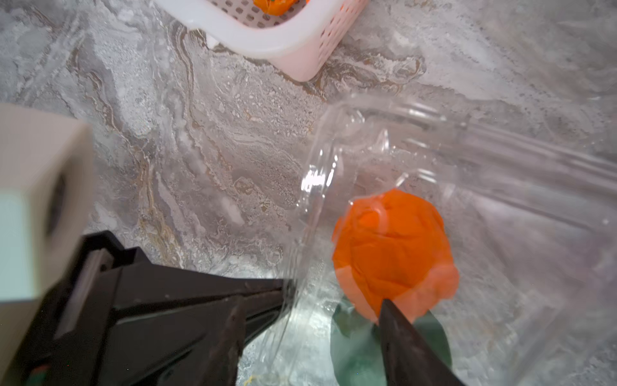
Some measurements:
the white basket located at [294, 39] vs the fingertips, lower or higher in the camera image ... Higher.
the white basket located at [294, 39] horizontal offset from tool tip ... Left: 0.8 centimeters.
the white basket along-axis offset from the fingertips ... 6.4 centimeters.
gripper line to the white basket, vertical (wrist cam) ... Up: 10.2 centimeters.
